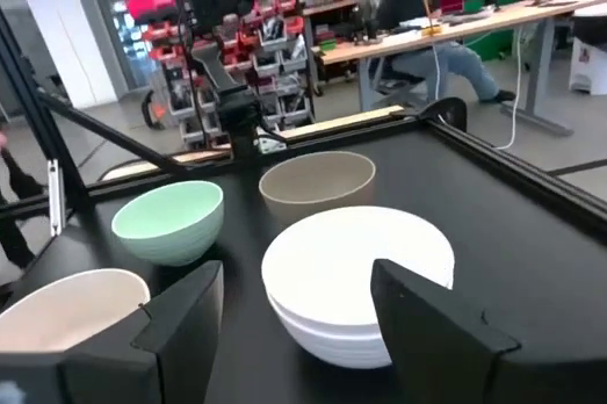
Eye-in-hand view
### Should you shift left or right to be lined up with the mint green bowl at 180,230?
Left.

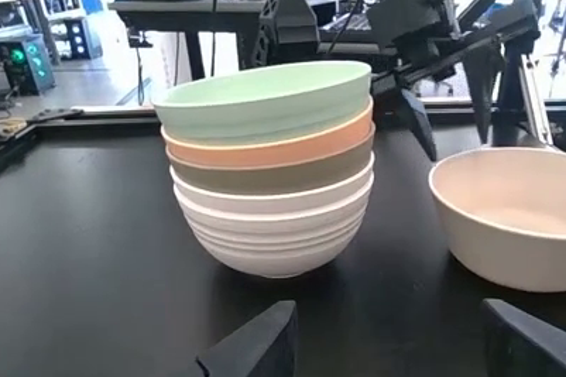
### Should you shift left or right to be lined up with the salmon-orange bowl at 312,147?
Left.

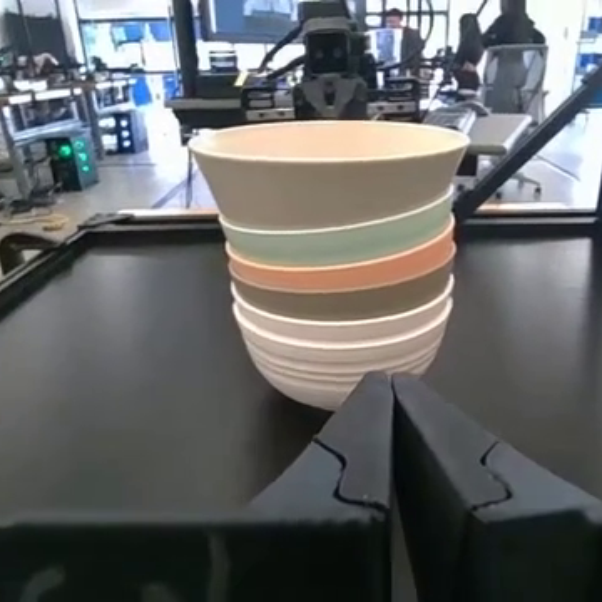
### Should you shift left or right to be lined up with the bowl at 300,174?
Left.

